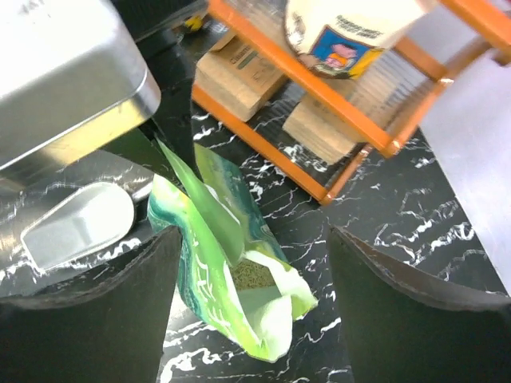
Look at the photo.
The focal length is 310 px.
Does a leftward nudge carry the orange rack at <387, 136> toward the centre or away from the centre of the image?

Toward the centre.

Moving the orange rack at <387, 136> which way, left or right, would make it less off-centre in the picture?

Left.

